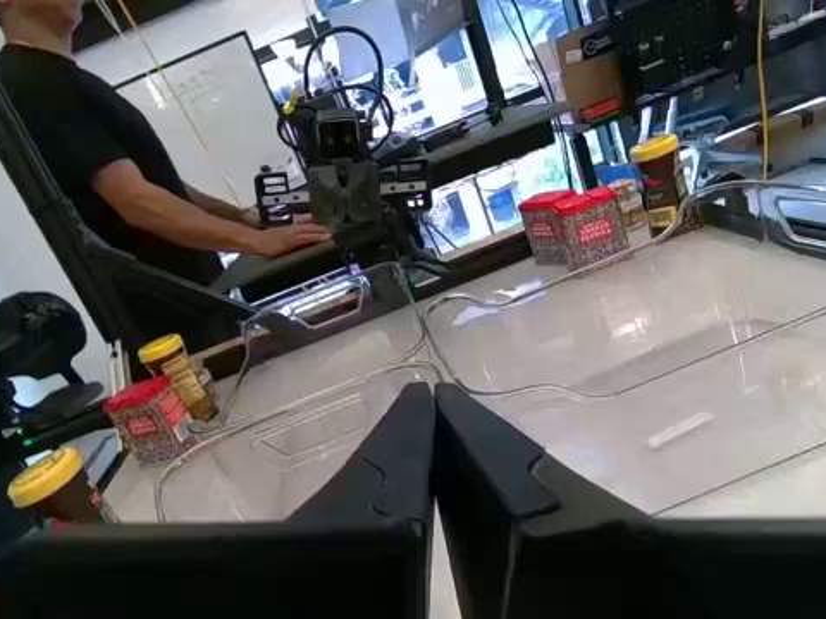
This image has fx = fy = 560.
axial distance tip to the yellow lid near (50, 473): 8.8 inches
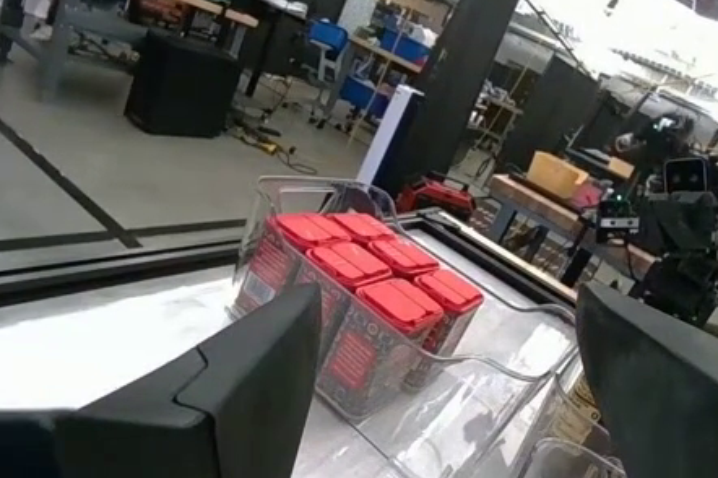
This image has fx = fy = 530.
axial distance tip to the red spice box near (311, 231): 11.1 inches
